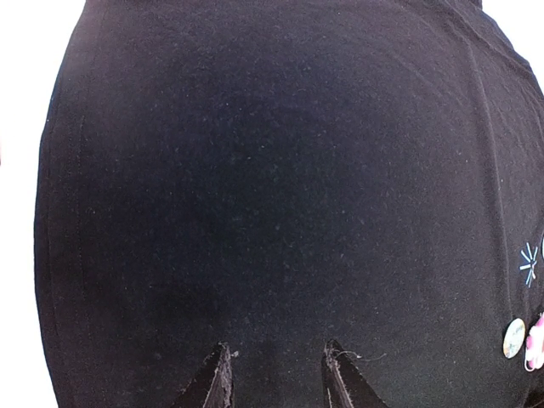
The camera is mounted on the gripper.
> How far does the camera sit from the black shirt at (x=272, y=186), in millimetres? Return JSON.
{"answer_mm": 187}
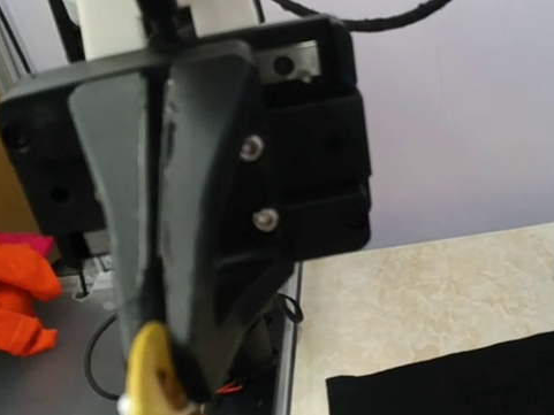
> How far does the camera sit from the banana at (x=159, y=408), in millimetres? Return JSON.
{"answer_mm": 85}
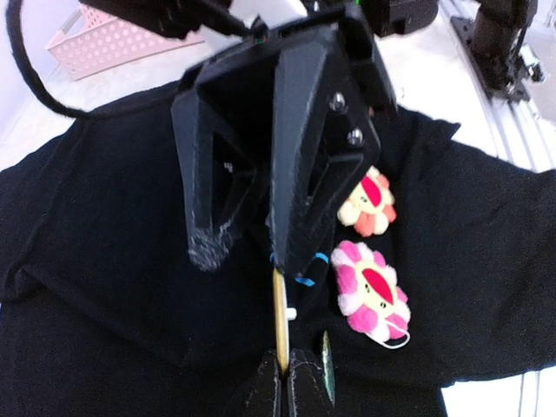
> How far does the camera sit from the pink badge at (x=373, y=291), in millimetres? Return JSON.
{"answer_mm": 171}
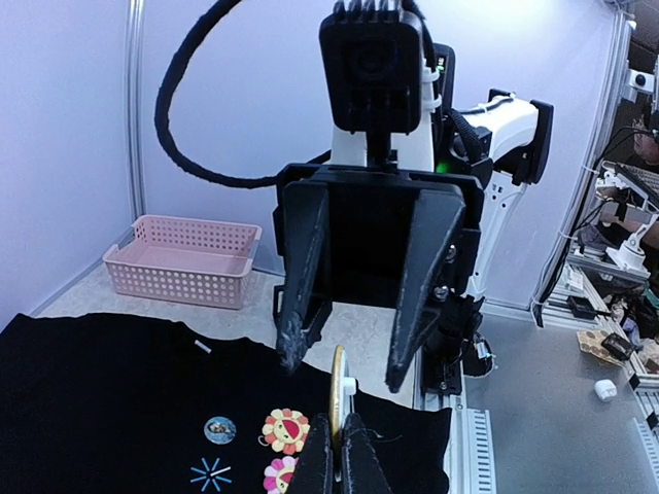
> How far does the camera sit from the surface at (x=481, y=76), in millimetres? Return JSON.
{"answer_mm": 594}
